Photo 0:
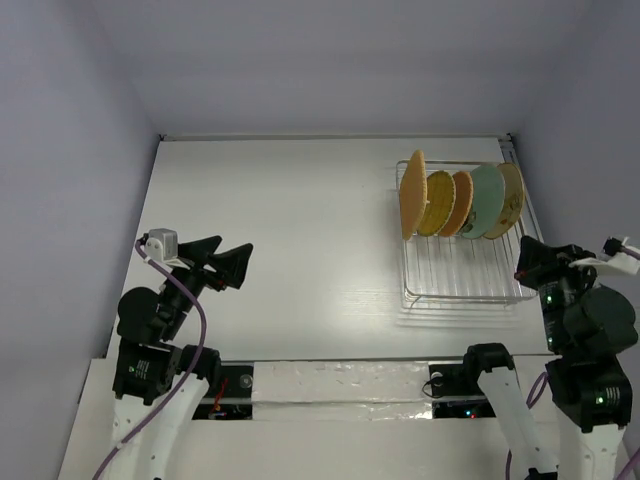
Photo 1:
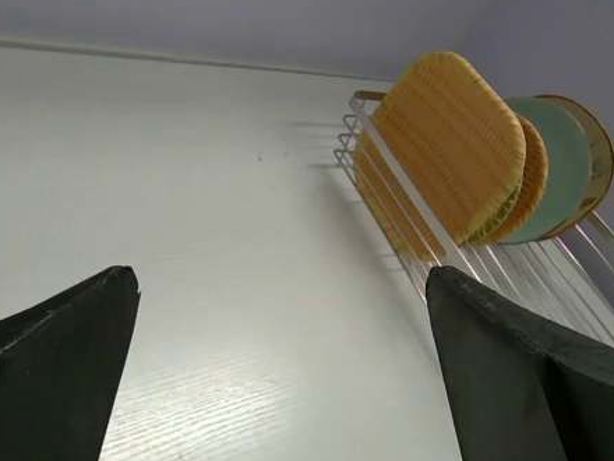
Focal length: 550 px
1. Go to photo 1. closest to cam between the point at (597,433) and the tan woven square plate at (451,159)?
the point at (597,433)
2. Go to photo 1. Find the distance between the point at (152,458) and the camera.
about 39.7 centimetres
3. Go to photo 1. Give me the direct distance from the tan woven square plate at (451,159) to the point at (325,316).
about 20.6 centimetres
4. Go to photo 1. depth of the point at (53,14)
about 65.2 centimetres
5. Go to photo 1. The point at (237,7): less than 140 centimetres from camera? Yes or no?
yes
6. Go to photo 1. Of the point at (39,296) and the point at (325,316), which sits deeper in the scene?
the point at (325,316)
